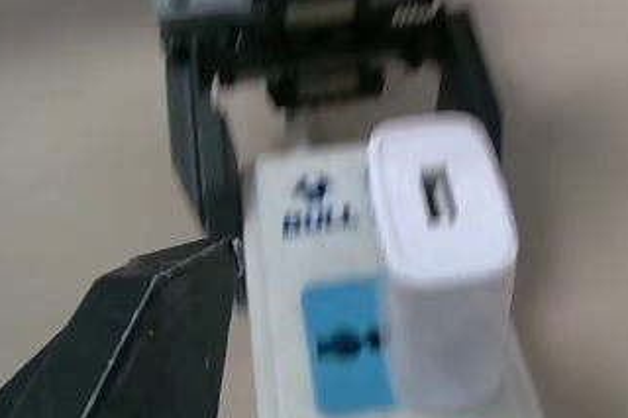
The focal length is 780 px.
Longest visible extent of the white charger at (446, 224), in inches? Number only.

2.4

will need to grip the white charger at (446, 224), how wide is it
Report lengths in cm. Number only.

2.4

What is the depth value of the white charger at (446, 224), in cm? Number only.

14.6

